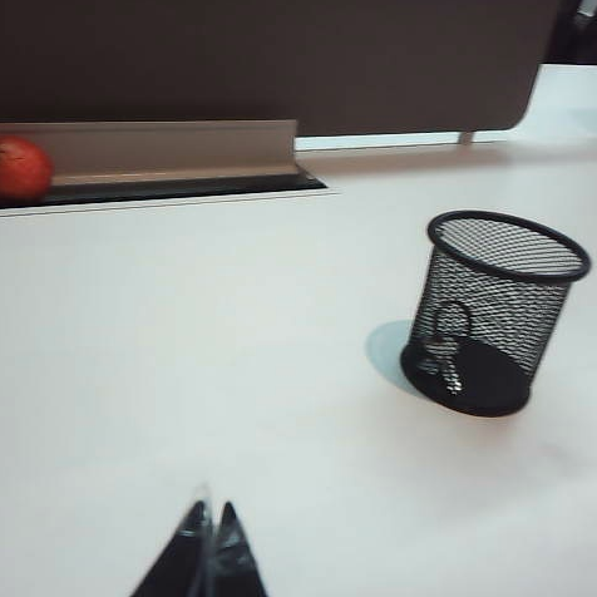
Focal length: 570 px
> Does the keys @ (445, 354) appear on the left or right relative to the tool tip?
right
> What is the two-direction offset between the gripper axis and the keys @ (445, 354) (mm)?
right by 115 / down by 117
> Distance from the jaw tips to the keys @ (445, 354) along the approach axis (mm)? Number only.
220
